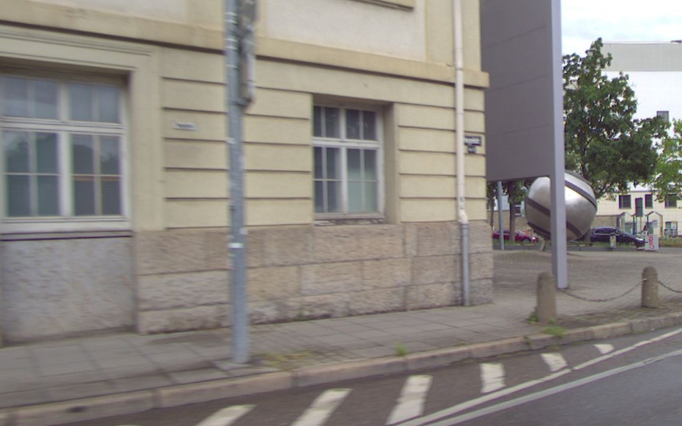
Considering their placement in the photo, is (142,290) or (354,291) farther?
(354,291)

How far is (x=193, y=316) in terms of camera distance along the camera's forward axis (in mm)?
8879

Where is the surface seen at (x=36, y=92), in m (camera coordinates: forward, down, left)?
(8.61, -1.46, 3.78)

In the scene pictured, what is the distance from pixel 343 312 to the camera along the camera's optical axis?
9911 mm

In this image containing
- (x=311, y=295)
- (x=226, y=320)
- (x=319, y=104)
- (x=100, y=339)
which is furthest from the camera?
(x=319, y=104)

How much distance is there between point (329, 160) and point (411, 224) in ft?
5.54

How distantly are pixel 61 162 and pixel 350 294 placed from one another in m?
4.33

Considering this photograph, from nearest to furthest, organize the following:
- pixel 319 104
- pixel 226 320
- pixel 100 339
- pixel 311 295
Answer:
pixel 100 339, pixel 226 320, pixel 311 295, pixel 319 104

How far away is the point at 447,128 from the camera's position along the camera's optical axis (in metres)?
11.1

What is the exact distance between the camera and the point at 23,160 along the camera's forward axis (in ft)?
28.1

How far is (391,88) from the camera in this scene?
10.5 meters

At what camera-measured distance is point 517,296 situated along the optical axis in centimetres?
1233

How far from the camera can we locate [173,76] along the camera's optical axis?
8946 millimetres

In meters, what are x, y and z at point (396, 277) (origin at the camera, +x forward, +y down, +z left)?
(10.43, 1.03, -0.93)

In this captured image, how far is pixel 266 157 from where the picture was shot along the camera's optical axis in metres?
9.54

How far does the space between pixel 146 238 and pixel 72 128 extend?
1.65m

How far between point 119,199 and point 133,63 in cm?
173

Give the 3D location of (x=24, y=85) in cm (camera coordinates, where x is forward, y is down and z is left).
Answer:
(857, -152, 389)

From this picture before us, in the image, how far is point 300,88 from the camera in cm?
982

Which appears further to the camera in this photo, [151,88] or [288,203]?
[288,203]

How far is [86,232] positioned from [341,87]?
13.6 ft

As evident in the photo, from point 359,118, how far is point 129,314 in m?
4.60

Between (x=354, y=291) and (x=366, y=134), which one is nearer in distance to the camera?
(x=354, y=291)
